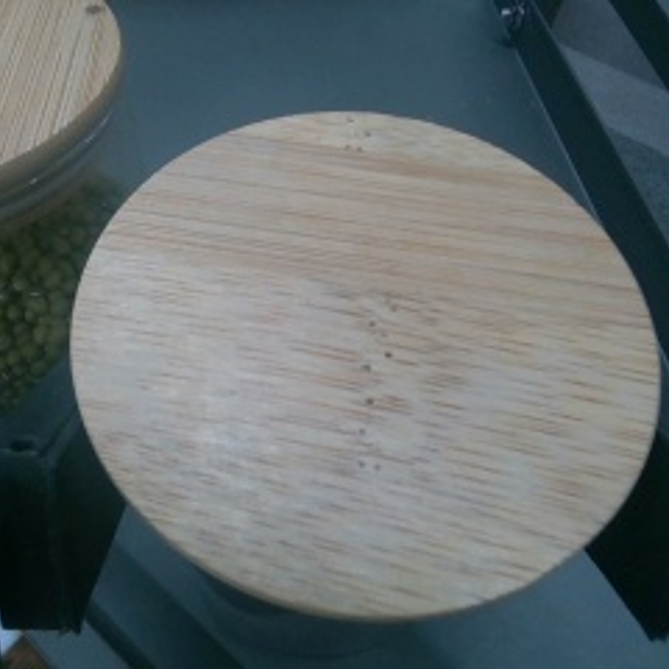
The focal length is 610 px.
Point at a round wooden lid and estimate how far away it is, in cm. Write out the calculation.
Position in the image: (366, 358)
Edges: (73, 367), (656, 367)
Apparent span = 656 - 73 = 583 px
Actual span: about 5.6 cm
Distance from the camera = focal length * actual span / apparent span = 610 * 5.6 / 583 = 5.9 cm
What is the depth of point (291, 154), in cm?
6.9
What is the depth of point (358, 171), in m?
0.067
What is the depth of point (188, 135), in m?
0.203
